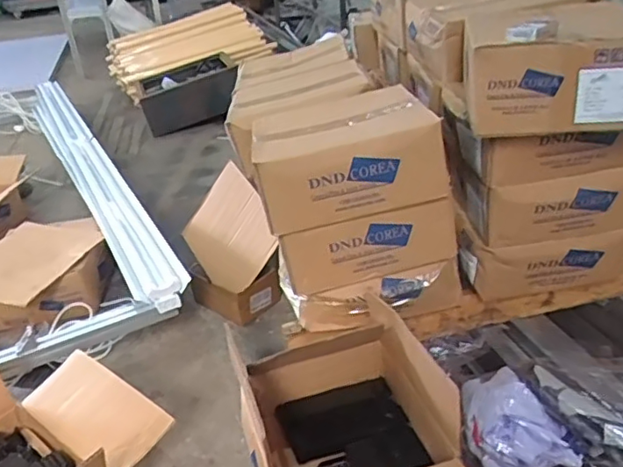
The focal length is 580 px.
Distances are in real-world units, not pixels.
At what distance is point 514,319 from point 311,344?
1.437 feet

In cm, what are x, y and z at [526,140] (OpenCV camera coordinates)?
(34.7, -15.1, 93.1)

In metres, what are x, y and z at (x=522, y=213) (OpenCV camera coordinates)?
(0.380, -0.036, 1.036)

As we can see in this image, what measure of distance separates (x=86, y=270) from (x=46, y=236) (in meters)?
0.165

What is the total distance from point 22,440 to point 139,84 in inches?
76.23

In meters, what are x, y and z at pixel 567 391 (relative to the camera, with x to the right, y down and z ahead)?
(0.422, 0.260, 0.949)

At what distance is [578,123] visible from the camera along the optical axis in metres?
0.886

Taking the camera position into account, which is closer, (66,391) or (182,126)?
(66,391)

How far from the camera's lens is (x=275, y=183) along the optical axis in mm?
912

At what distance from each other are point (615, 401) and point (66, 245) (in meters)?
1.284

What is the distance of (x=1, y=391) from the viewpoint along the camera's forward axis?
1029 millimetres

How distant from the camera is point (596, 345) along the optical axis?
3.683ft

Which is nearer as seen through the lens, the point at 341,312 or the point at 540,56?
the point at 540,56

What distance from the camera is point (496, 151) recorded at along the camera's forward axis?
0.938 meters

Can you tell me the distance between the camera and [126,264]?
1.321 metres

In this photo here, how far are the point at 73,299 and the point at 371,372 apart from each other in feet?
2.568

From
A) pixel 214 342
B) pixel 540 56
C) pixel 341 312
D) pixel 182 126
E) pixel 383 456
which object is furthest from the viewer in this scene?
pixel 182 126

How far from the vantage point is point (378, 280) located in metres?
1.038

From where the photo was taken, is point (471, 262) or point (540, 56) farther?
point (471, 262)

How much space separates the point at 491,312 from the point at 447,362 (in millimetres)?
174

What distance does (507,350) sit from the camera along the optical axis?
113.4cm

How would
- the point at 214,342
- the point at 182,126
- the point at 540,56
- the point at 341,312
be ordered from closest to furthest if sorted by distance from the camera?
1. the point at 540,56
2. the point at 341,312
3. the point at 214,342
4. the point at 182,126

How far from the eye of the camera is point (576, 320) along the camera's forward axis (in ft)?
3.995
